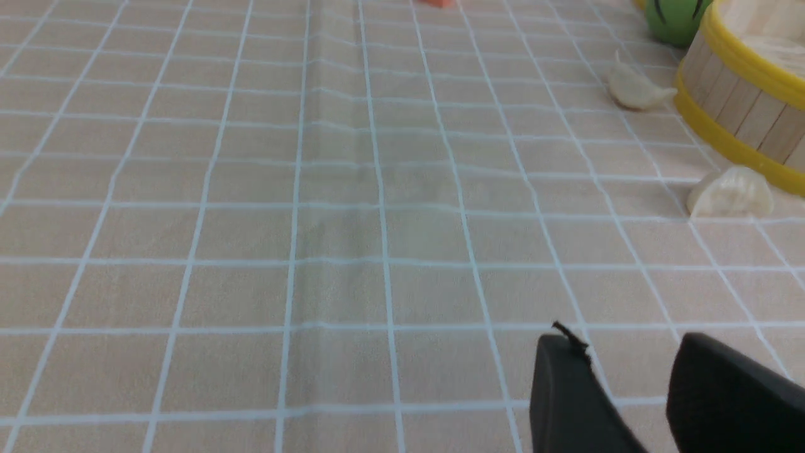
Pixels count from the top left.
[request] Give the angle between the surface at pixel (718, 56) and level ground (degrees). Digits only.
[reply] 82
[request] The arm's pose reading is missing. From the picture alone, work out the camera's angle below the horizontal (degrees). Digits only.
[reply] 43
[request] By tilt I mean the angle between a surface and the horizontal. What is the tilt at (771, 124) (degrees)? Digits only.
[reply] 89
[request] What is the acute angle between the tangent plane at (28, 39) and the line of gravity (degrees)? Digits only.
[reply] 90
